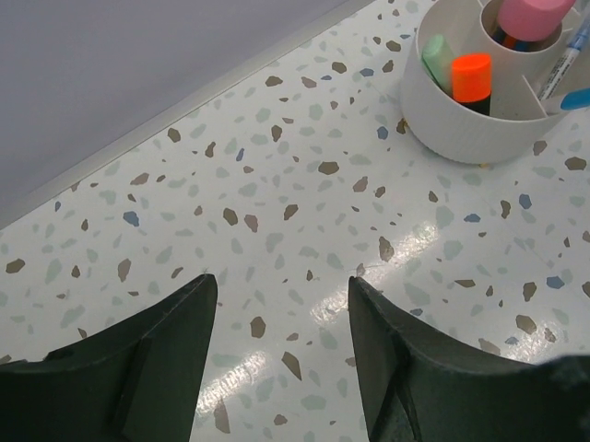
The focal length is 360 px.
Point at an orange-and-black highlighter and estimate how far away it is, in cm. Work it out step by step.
Location: (472, 68)
Opposite edges: (471, 54), (471, 109)
Span in the image = 109 - 54 = 55 px
Actual span ≈ 4.2 cm
Distance from the camera = focal length * actual span / span in the image = 360 * 4.2 / 55 = 27.5 cm
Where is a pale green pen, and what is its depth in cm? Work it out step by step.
Location: (437, 54)
Opposite edges: (428, 41), (451, 83)
Span in the image = sqrt((451 - 428)^2 + (83 - 41)^2) = 48 px
Actual span ≈ 3.7 cm
Distance from the camera = focal length * actual span / span in the image = 360 * 3.7 / 48 = 27.8 cm
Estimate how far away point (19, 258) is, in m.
0.36
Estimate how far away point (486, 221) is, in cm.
34.9
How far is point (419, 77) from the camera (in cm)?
30.3
